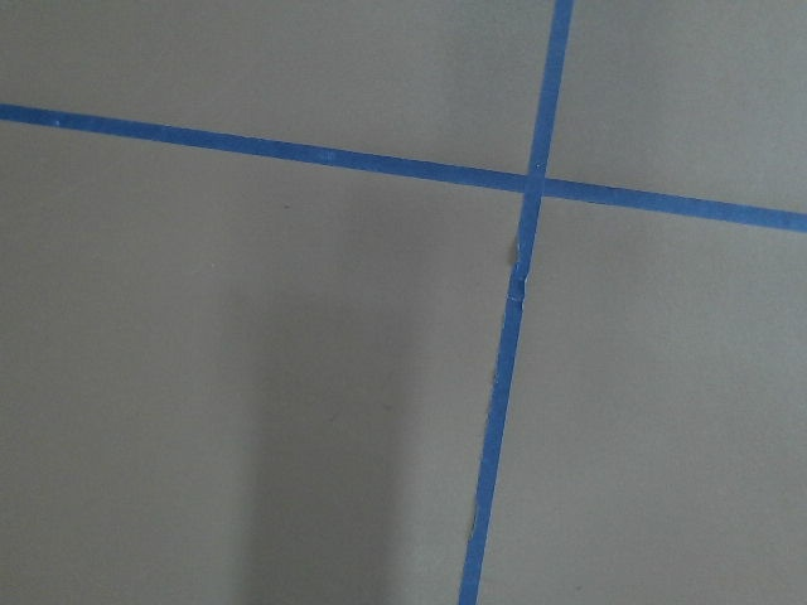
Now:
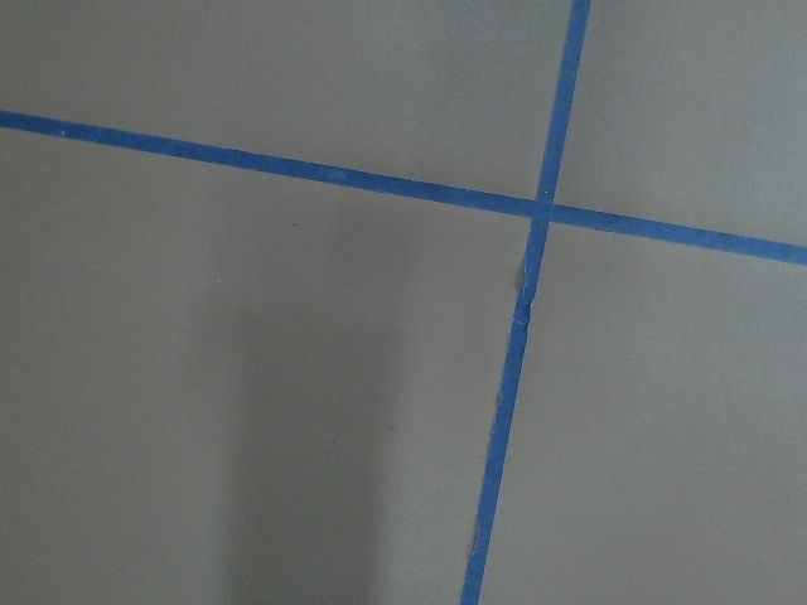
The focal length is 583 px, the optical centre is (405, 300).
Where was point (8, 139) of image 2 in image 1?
[4, 131]
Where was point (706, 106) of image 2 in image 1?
[700, 73]
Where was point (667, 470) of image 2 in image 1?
[669, 446]
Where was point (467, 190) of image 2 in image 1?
[458, 167]
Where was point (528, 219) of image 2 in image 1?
[521, 194]
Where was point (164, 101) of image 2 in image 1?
[155, 88]
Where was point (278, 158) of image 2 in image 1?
[268, 140]
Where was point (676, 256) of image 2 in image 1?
[672, 227]
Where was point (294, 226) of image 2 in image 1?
[286, 208]
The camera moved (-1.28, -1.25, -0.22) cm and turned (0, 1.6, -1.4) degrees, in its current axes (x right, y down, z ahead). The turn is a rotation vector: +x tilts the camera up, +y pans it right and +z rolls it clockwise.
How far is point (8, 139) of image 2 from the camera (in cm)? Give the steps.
In image 1: (4, 131)
Lens distortion: small
With the camera's turn undone = (4, 131) rotated by (0, -1.6, 1.4) degrees = (-16, 117)
Disparity in x = -16 - 8 = -24 px
Pixels from centre = -16 - 405 = -421 px
Depth = (focal length * move right - pixels from centre * move ahead) / disparity = (583 * (-1.28) - (-421) * (-0.22)) / (-24) = (-746.24 - 92.62) / (-24) = -838.86 / (-24) = 35.0 cm
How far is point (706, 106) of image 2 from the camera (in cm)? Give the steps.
In image 1: (700, 73)
Lens distortion: small
With the camera's turn undone = (700, 73) rotated by (0, -1.6, 1.4) degrees = (685, 83)
Disparity in y = 83 - 106 = -23 px
Pixels from centre = 83 - 300 = -217 px
Depth = (focal length * move down - pixels from centre * move ahead) / disparity = (583 * (-1.25) - (-217) * (-0.22)) / (-23) = (-728.75 - 47.74) / (-23) = -776.49 / (-23) = 33.8 cm
